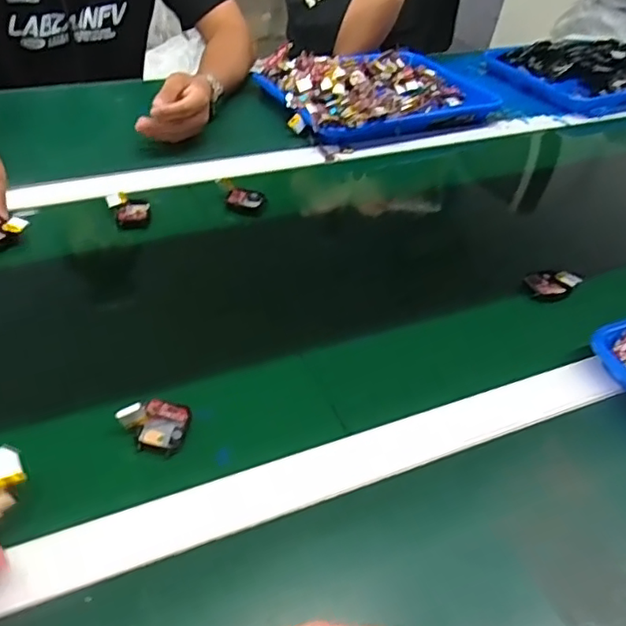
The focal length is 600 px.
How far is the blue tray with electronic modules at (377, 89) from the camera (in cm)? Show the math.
Opposite edges: (260, 88), (501, 100)
Physical size ≈ 37.3 cm
Size in the image = √((501 - 260)² + (100 - 88)²) = 241 px
Distance = focal length × physical size / size in the image = 600 × 37.3 / 241 = 92.9 cm
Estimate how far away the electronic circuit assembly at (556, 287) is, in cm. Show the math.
Opposite edges: (522, 280), (582, 280)
Physical size ≈ 6.4 cm
Size in the image = 582 - 522 = 60 px
Distance = focal length × physical size / size in the image = 600 × 6.4 / 60 = 64.0 cm
